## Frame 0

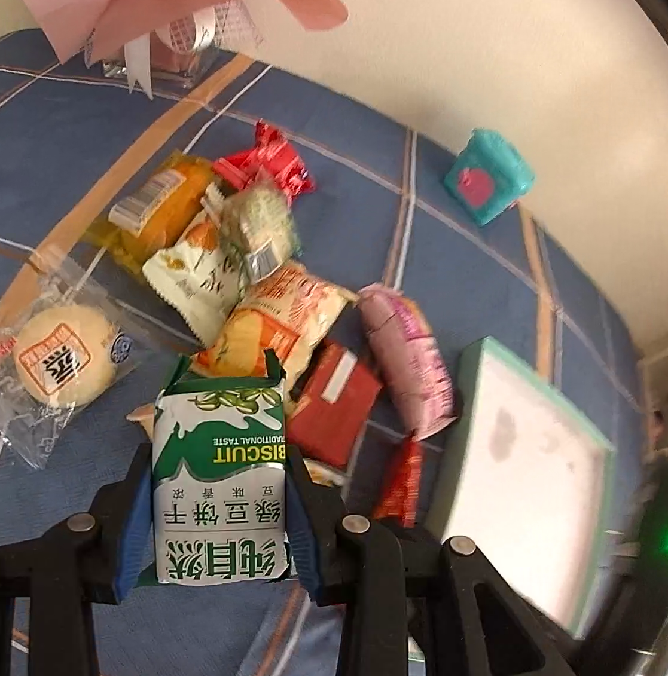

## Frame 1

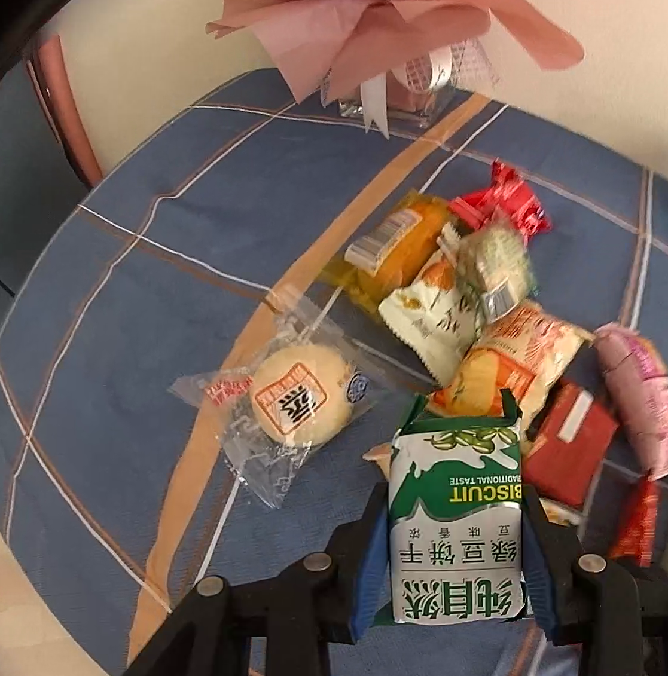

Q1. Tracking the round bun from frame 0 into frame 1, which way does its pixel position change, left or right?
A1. right

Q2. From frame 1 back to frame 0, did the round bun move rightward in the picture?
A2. no

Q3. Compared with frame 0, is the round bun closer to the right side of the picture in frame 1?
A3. yes

